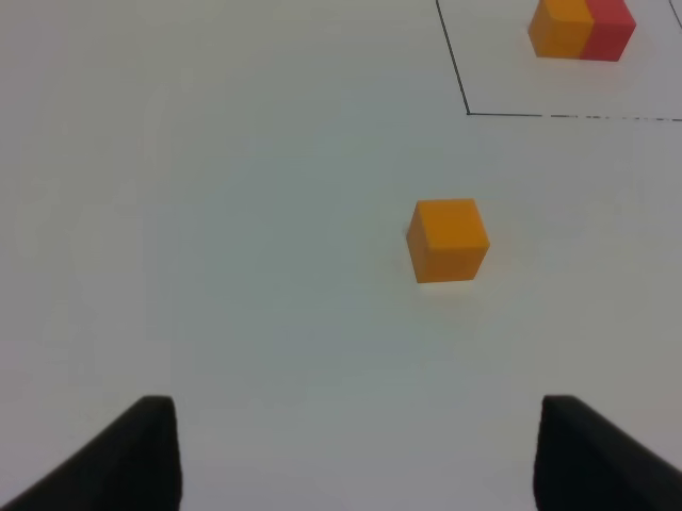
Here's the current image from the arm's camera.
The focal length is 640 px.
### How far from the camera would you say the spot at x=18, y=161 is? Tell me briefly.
0.460m, roughly.

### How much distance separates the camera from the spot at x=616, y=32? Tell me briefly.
It's about 0.589m away.

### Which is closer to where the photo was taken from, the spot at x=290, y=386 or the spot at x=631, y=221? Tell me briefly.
The spot at x=290, y=386 is the nearer one.

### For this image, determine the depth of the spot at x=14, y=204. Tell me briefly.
About 0.437m.

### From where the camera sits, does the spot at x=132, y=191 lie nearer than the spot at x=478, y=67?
yes

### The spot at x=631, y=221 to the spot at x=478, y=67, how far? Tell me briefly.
Straight line: 0.197m.

